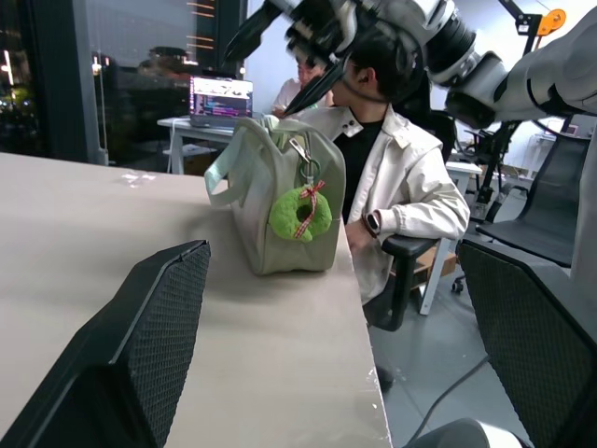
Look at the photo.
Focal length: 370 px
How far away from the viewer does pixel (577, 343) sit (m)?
0.062

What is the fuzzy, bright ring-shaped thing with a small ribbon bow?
A green plush charm

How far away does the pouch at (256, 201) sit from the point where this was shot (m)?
0.377

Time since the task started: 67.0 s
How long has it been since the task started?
67.0 seconds

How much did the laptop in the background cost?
Can't tell from the photo

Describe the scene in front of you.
A pale bag with a green ring-shaped charm stands on a light tabletop, and a person in a white jacket sits just behind it. Another robot arm reaches in from the upper right, and your gripper's dark fingers show at the lower edges. In the background there are a laptop on a desk, another person, office chairs and dark windows.

